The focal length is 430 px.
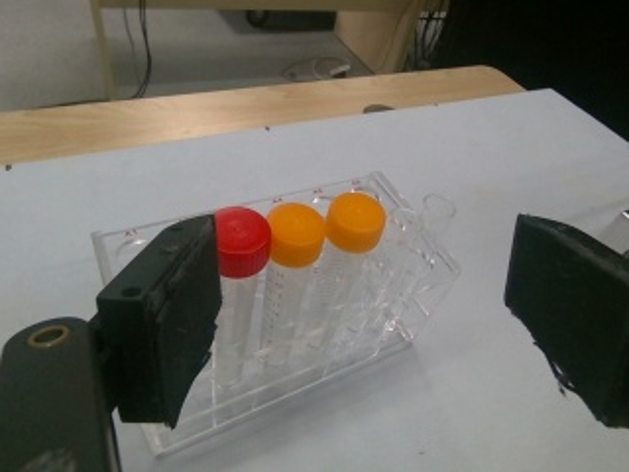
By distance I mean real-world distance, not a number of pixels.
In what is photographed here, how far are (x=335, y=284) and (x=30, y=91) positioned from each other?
1.773 metres

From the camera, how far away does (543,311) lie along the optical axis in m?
0.088

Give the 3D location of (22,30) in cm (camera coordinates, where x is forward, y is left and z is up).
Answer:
(180.3, 123.0, 86.6)

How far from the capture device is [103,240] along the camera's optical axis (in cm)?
18.7

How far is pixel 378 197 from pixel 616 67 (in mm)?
986

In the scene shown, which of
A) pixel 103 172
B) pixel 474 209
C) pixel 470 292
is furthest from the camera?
pixel 474 209

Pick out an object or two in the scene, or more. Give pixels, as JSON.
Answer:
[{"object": "clear rack", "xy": [396, 286]}]

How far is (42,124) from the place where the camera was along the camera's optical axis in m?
0.372

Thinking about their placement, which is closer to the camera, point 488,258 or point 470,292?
point 470,292

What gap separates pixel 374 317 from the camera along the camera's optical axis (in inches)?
8.90

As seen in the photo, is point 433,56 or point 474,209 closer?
point 474,209

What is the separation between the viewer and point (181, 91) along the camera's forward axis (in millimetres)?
1667

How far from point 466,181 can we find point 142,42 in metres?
1.893

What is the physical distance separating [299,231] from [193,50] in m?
2.037

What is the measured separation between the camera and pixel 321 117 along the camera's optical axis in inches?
17.82

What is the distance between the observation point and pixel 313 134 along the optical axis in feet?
1.282

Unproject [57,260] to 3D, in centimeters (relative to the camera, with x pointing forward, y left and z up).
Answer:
(26.0, 15.6, -1.5)

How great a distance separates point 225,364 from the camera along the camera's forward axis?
175mm
